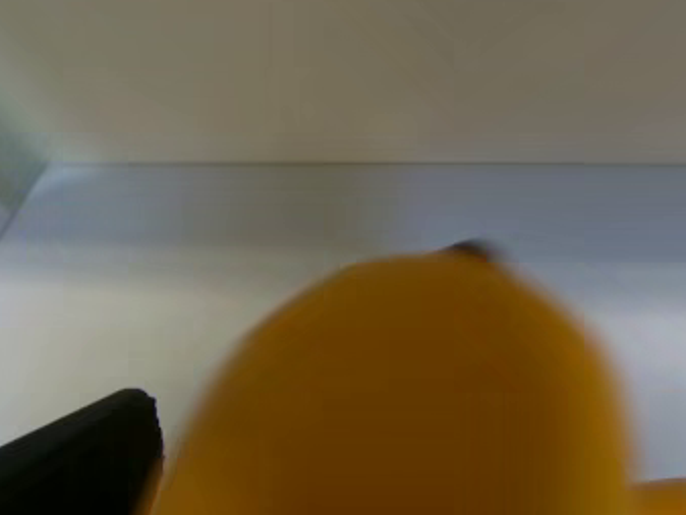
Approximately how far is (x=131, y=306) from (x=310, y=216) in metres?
0.08

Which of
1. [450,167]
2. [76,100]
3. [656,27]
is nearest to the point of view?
[656,27]

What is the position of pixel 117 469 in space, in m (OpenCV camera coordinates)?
(-0.029, 0.027, 0.091)

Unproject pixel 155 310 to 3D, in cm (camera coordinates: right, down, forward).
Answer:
(-7.0, 2.0, 26.7)

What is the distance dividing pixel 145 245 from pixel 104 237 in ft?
0.07

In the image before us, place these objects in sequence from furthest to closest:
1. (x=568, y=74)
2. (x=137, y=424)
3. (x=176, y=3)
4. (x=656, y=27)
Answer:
(x=176, y=3) > (x=568, y=74) > (x=656, y=27) > (x=137, y=424)

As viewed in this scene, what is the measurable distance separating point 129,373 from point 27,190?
124 millimetres

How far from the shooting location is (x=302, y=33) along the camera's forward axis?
9.02 inches

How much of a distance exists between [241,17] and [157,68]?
0.05 m

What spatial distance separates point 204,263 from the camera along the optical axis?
274 mm

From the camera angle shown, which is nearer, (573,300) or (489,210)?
(573,300)

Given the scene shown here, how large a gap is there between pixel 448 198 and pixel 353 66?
0.205 ft

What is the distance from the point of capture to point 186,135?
293 mm

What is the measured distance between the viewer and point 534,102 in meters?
0.23

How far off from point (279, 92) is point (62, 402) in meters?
0.14

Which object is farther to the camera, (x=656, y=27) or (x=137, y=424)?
(x=656, y=27)

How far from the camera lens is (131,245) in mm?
292

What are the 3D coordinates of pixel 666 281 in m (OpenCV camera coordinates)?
(0.108, 0.008, 0.208)

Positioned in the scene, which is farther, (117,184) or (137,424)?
(117,184)

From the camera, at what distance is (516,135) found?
0.24m

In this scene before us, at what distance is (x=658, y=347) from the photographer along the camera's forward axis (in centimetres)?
19.7

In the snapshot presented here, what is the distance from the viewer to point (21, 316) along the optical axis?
286 mm

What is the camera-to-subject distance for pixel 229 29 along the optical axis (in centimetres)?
23.6
